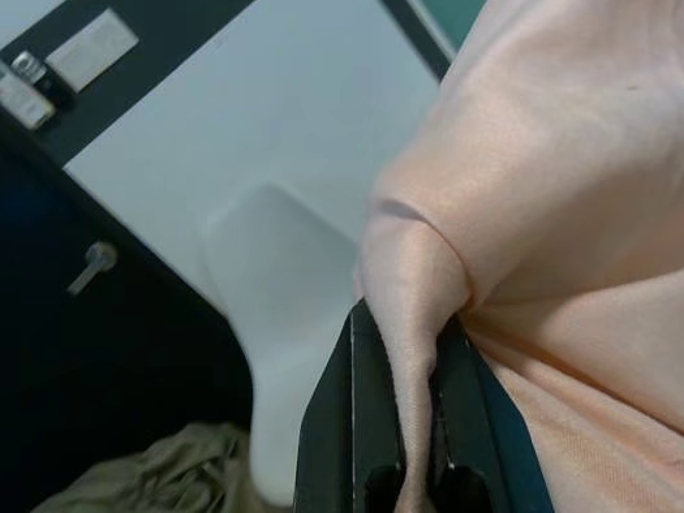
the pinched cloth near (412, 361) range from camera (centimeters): 7.8
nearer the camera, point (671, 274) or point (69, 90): point (671, 274)
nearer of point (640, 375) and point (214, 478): point (640, 375)
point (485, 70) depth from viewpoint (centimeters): 11.2
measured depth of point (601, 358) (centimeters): 10.3
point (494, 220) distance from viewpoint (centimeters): 8.9
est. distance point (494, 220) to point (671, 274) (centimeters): 4.7
